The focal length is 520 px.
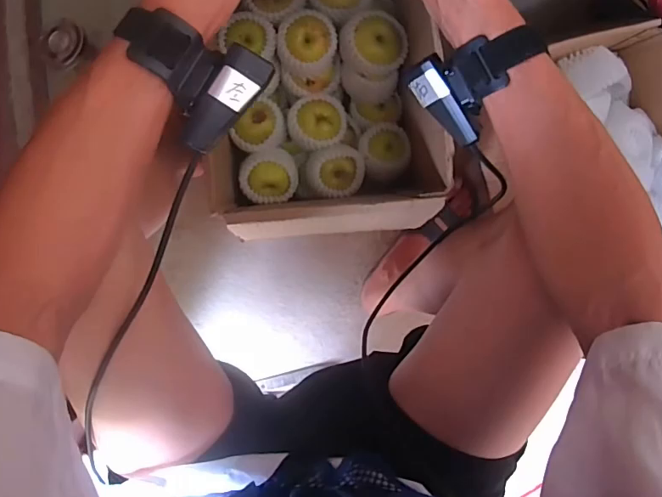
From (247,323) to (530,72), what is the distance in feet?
2.077

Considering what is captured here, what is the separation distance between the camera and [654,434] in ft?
0.701

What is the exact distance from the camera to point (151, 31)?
0.259m

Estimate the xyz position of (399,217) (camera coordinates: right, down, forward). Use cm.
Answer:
(7.8, -3.4, 58.5)

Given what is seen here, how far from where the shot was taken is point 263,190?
698 millimetres

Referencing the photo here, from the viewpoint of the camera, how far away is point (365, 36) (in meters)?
0.630

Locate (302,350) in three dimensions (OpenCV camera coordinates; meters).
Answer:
(-0.044, 0.165, 0.834)

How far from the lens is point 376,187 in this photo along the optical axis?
71.1cm

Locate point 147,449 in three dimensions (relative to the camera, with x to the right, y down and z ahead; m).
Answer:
(-0.152, 0.174, 0.402)

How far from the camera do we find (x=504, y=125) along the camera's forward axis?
1.002 feet

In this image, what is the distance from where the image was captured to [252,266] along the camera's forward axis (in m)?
0.819

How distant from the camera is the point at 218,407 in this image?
1.474 ft

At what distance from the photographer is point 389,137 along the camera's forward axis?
711 mm
